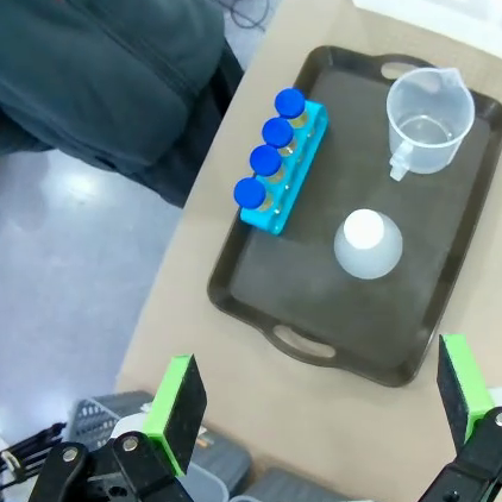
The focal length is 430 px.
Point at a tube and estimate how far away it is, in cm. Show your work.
Position in the image: (278, 163)
Opposite edges: (260, 175), (277, 151)
Size in the image = √((277 − 260)² + (175 − 151)²) = 29 px
Physical size ≈ 3.3 cm
Depth = focal length × physical size / size in the image = 430 × 3.3 / 29 = 48.9 cm
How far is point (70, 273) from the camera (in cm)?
170.9
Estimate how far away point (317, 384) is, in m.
0.533
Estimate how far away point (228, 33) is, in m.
1.632
